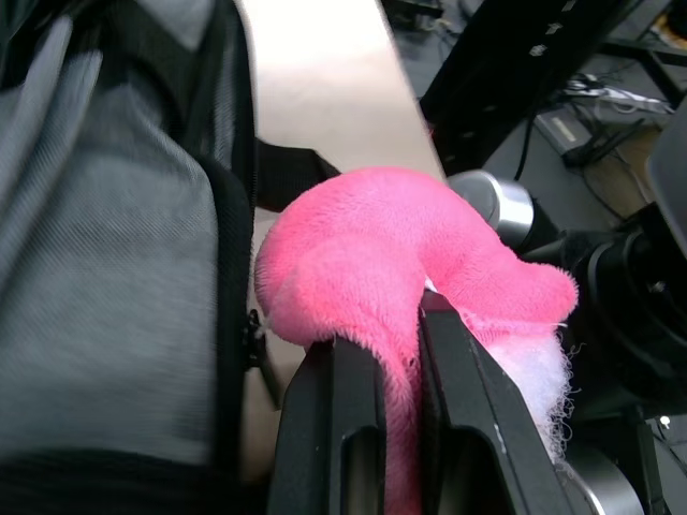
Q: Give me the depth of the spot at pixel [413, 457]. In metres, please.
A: It's 0.069 metres away.
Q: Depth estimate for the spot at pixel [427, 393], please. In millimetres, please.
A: That's 66 millimetres.
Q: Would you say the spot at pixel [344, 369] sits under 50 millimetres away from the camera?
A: No
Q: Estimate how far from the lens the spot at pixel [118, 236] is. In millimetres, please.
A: About 103 millimetres from the camera.
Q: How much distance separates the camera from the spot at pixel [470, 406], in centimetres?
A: Around 6.2 centimetres.
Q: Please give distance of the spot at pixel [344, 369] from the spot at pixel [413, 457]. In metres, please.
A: It comes to 0.020 metres.
